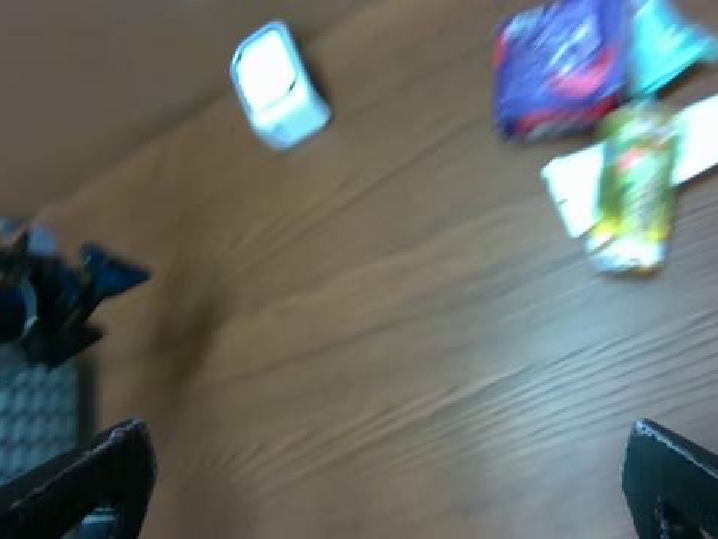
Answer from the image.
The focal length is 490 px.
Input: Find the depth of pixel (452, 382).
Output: approx. 50.2 centimeters
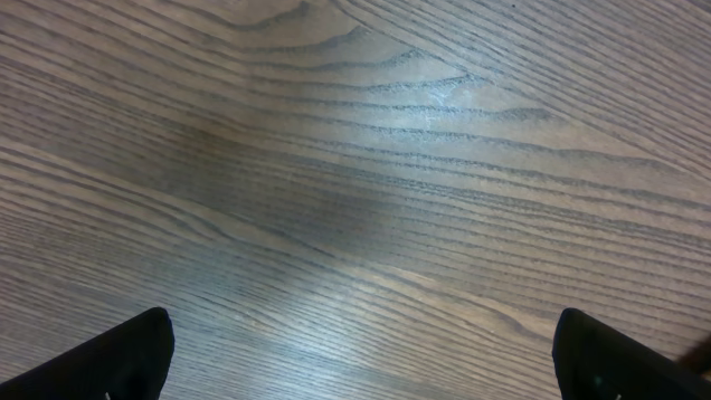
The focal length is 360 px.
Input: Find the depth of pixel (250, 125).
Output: approx. 19.8 centimeters
